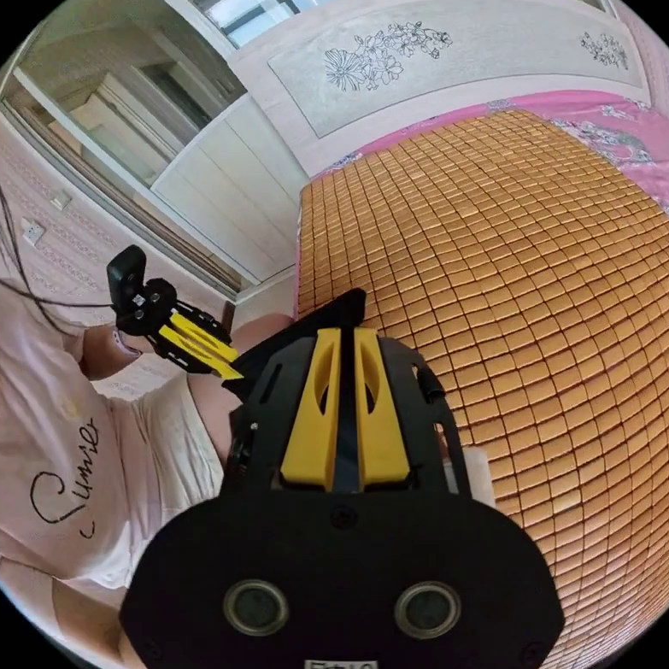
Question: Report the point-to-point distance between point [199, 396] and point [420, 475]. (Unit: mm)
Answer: 384 mm.

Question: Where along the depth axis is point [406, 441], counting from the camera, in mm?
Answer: 66 mm.

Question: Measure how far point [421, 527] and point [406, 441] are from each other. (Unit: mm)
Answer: 27 mm.

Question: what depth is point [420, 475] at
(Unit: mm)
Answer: 56 mm.

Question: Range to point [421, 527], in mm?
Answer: 41 mm.

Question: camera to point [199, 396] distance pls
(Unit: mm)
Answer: 348 mm.

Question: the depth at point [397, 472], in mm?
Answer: 58 mm.

